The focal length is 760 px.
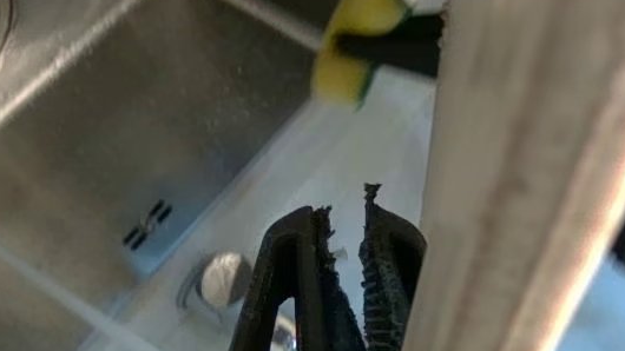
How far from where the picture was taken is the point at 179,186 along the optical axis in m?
0.651

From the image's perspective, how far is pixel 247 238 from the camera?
0.685 meters

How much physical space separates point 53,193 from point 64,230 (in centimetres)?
3.5

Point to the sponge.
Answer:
(367, 10)

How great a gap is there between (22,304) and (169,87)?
0.773 ft

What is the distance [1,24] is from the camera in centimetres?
60.3

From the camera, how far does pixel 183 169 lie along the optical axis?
659 millimetres

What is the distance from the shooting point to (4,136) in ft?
2.101

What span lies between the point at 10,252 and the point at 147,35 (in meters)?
0.244

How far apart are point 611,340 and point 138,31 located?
1.800 feet

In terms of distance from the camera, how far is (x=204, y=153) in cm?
67.1

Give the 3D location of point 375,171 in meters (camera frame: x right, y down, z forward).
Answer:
(0.063, -0.003, 0.798)

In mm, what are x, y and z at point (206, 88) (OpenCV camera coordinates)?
(-98, -78, 703)

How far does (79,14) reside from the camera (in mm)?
681

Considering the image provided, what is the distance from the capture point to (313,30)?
0.751 metres
